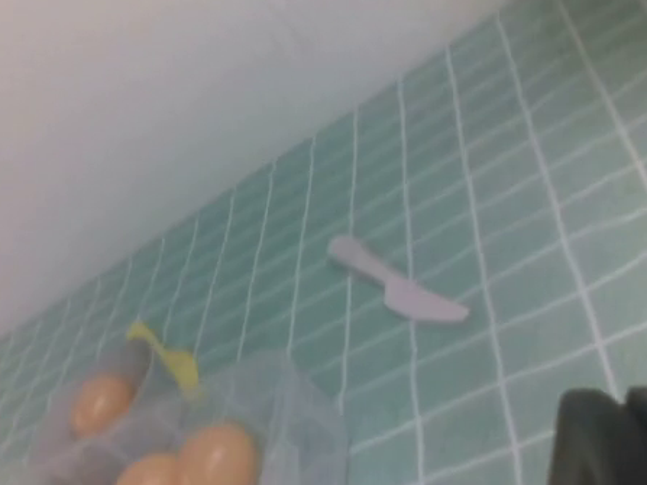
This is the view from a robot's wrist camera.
Q: What is the distance between the surface at (x=339, y=372) and the surface at (x=113, y=154), measured point to point?
A: 15.8 inches
Q: What is the distance between the surface at (x=581, y=31) and the surface at (x=371, y=369), measured point to point?
A: 11.1 inches
Q: What is the distance between the surface at (x=510, y=348) and the surface at (x=251, y=170), measured point to point?
A: 17.2 inches
Q: Depth to the surface at (x=251, y=170), please.
A: 32.0 inches
